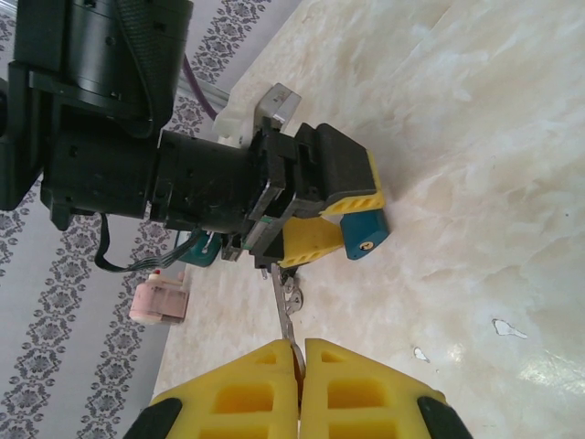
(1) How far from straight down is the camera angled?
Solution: approximately 63 deg
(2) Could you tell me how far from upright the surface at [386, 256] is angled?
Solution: approximately 90 deg
